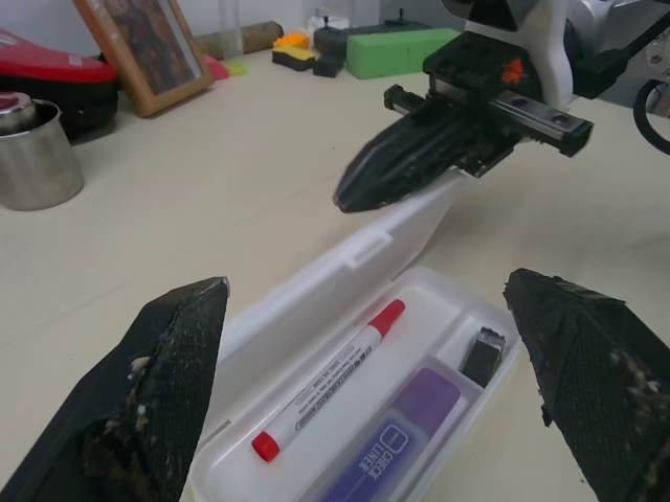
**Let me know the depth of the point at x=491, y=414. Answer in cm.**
Roughly 23.7cm.

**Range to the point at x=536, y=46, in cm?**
Roughly 19.6cm.

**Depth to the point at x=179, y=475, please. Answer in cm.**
Roughly 7.0cm.

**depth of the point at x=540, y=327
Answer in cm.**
Roughly 8.8cm.

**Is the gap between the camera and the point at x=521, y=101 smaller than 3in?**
No.

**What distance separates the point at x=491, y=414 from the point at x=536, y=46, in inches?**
Roughly 7.7in.

